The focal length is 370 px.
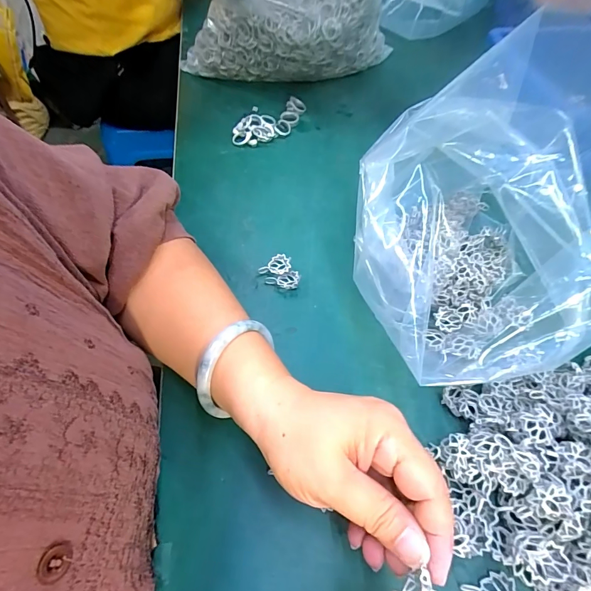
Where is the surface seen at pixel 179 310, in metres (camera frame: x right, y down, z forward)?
(-0.080, 0.010, 0.250)

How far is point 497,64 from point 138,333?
30.7 cm

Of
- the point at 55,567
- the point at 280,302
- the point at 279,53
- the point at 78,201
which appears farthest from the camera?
the point at 279,53

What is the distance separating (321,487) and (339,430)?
0.092 ft

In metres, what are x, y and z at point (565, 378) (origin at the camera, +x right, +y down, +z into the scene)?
(0.201, 0.063, 0.290)

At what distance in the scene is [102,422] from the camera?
0.565 ft

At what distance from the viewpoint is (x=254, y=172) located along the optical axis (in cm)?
44.2

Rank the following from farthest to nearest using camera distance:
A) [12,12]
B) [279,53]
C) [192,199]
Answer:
[12,12] → [279,53] → [192,199]

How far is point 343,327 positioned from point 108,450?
8.18 inches

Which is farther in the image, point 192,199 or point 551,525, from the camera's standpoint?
point 192,199

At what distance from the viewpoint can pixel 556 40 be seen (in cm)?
53.4

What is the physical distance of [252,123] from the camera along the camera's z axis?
46.5 cm

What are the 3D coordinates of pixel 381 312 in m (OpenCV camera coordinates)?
(0.073, 0.014, 0.323)

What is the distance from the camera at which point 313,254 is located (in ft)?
1.215

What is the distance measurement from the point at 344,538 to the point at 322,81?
1.885 ft

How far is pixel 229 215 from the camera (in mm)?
394

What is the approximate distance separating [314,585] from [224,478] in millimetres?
84

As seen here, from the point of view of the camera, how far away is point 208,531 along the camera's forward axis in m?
0.235

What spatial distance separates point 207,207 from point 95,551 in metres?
0.324

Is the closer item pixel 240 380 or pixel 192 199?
pixel 240 380

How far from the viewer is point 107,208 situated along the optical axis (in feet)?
0.771

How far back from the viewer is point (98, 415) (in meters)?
0.171

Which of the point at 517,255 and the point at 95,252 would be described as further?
the point at 517,255
